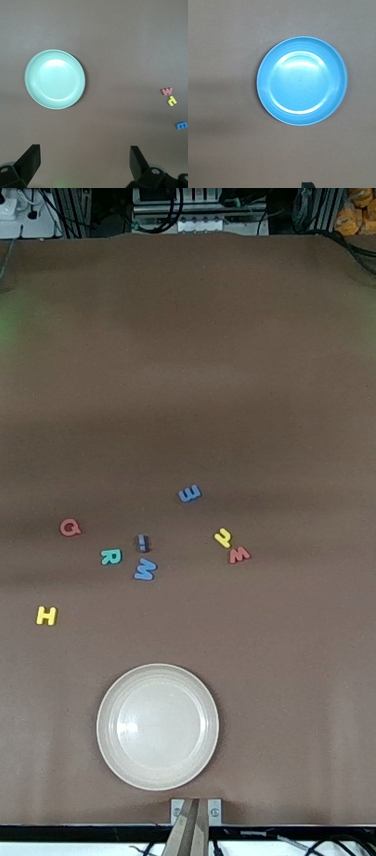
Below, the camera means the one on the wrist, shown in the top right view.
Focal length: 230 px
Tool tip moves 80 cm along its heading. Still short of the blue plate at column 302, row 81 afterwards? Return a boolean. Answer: false
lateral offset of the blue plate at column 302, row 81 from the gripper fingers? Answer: right by 13.2 cm
